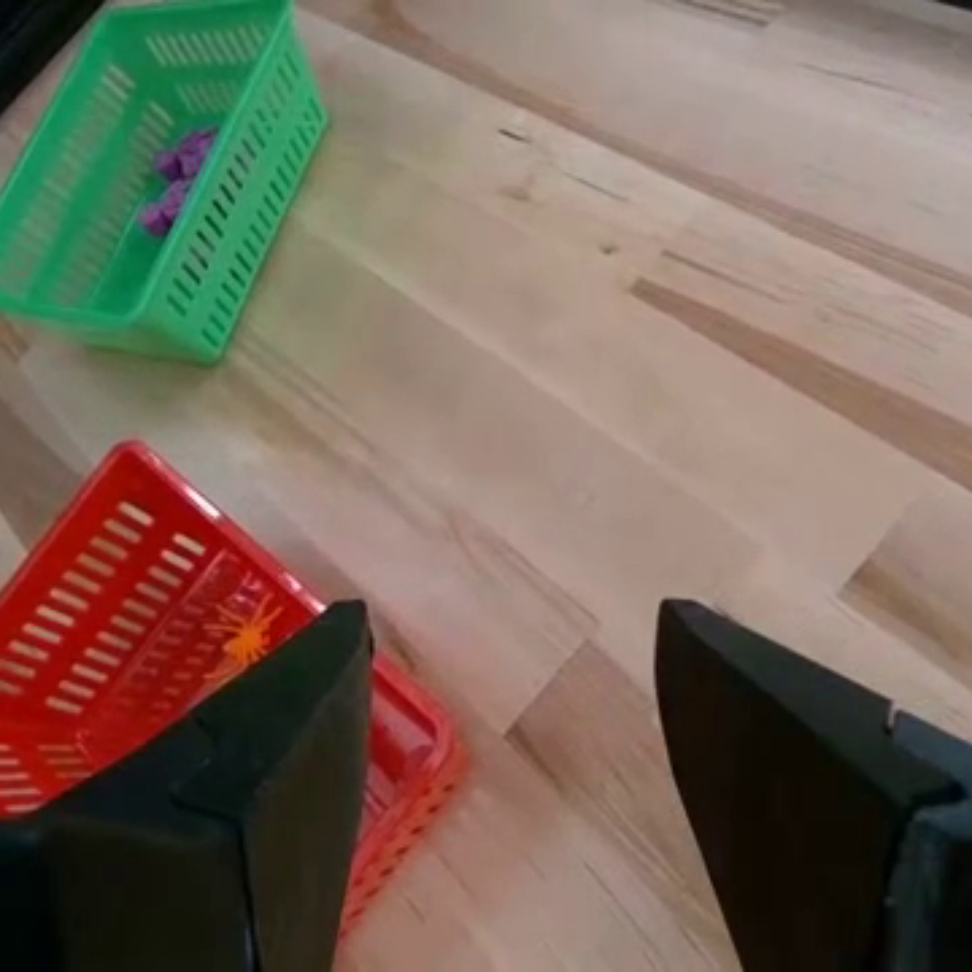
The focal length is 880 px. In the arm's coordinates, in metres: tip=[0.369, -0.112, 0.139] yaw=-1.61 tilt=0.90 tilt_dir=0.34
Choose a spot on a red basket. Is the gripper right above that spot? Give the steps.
Red basket: pixel (144, 676)
Spot straight below the gripper: (717, 780)
Offset right in the picture ≈ -0.189 m
Offset up in the picture ≈ 0.043 m
Picture right, in the arm's axes = (cos(yaw), sin(yaw)) = (cos(-1.61), sin(-1.61)) = (-0.039, -0.999)
Picture up, in the arm's axes = (-sin(yaw), cos(yaw)) = (0.999, -0.039)
Move = offset right * picture right + offset up * picture up = -0.189 * (-0.039, -0.999) + 0.043 * (0.999, -0.039) = (0.050, 0.187) m
Target = tip + move = (0.369, -0.112) + (0.050, 0.187) = (0.419, 0.075) m
Distance to move = sqrt(0.050^2 + 0.187^2) = 0.194 m
Lined up (within 0.02 m)? 0.194 >= 0.02, so no
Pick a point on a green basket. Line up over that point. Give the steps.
Green basket: pixel (136, 168)
Spot straight below the gripper: (717, 780)
Offset right in the picture ≈ -0.217 m
Offset up in the picture ≈ 0.273 m
Picture right, in the arm's axes = (cos(yaw), sin(yaw)) = (cos(-1.61), sin(-1.61)) = (-0.039, -0.999)
Picture up, in the arm's axes = (-sin(yaw), cos(yaw)) = (0.999, -0.039)
Move = offset right * picture right + offset up * picture up = -0.217 * (-0.039, -0.999) + 0.273 * (0.999, -0.039) = (0.281, 0.206) m
Target = tip + move = (0.369, -0.112) + (0.281, 0.206) = (0.650, 0.094) m
Distance to move = sqrt(0.281^2 + 0.206^2) = 0.348 m
Lined up already (within 0.02 m)? 0.348 >= 0.02, so no
